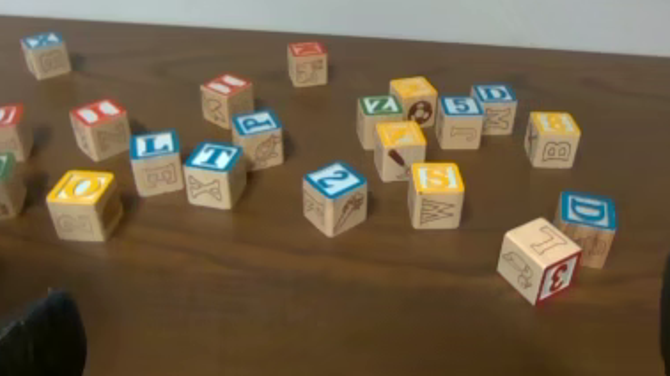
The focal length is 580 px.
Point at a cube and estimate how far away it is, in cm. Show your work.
Location: (84, 199)
Endpoints: (85, 171), (85, 240)
Apparent span = 240 - 171 = 69 px
Physical span ≈ 4.1 cm
Distance from the camera = focal length · physical span / apparent span = 580 · 4.1 / 69 = 34.5 cm
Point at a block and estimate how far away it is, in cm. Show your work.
Location: (537, 266)
Endpoints: (510, 231), (566, 287)
Apparent span = √((566 - 510)² + (287 - 231)²) = 79 px
Physical span ≈ 4.3 cm
Distance from the camera = focal length · physical span / apparent span = 580 · 4.3 / 79 = 31.6 cm
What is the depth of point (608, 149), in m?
0.44
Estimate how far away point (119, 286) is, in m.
0.31
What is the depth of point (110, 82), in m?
0.51
